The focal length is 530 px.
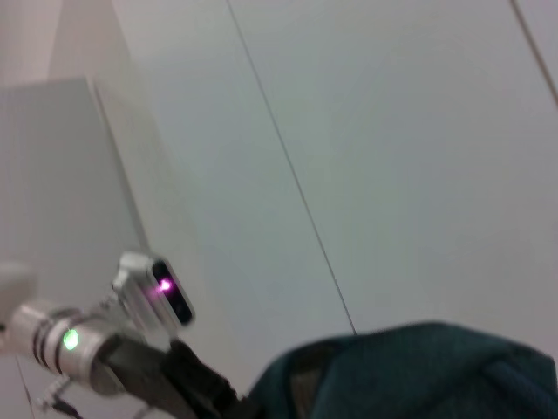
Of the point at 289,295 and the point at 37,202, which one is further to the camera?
the point at 37,202

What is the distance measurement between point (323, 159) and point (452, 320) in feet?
0.790

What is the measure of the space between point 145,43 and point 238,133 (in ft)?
1.177

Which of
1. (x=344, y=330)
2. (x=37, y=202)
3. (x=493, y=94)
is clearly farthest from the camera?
(x=37, y=202)

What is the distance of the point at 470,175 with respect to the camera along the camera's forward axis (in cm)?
49.5

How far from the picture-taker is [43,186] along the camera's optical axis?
1402 mm

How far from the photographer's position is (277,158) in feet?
2.417

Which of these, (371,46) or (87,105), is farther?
(87,105)

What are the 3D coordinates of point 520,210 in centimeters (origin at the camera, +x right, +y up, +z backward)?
(20.7, 0.1, -46.8)

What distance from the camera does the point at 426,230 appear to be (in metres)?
0.552

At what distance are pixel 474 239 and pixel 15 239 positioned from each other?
3.924 feet

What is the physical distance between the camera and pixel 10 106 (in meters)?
1.443

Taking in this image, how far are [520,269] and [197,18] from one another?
0.611 metres

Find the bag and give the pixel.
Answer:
[419, 371]

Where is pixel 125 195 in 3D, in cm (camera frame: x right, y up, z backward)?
(-44.3, 4.6, -146.7)

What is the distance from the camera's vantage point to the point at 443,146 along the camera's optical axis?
0.510m

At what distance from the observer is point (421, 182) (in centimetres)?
54.1

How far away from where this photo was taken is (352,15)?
22.05 inches
